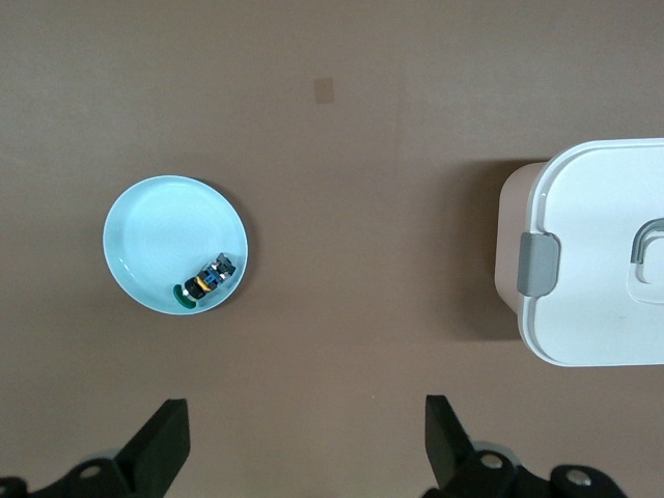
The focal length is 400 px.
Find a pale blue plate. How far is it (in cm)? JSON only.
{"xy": [169, 225], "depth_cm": 52.9}
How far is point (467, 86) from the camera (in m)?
0.504
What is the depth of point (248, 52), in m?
0.488
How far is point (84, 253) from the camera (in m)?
0.536
